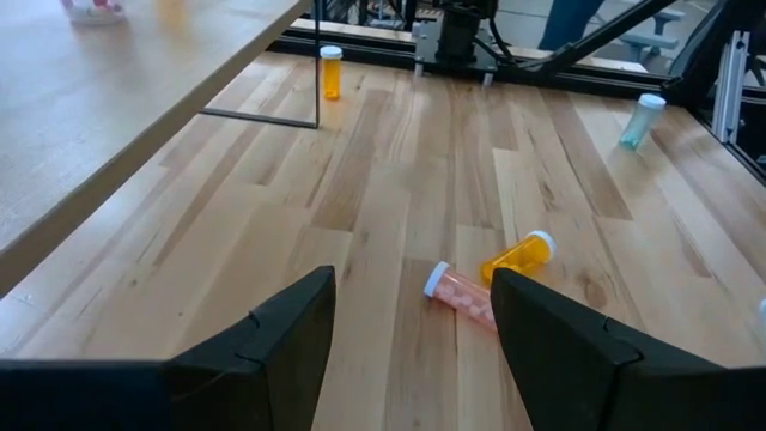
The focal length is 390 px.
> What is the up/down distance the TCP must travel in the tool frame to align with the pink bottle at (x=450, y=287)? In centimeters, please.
8.6 centimetres down.
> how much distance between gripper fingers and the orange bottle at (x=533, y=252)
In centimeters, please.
Approximately 23.2 centimetres.
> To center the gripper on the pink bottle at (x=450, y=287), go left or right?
Right.
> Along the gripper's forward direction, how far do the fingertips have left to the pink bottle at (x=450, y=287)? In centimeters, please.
Approximately 14.9 centimetres.
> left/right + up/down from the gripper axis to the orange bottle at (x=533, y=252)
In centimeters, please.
10.9 centimetres right, 7.7 centimetres down.
